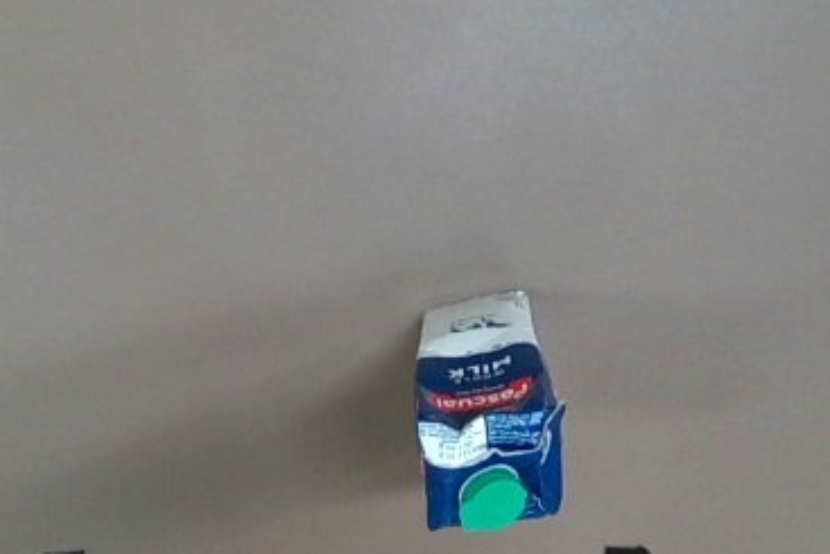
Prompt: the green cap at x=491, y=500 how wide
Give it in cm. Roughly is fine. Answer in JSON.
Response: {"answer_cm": 3}

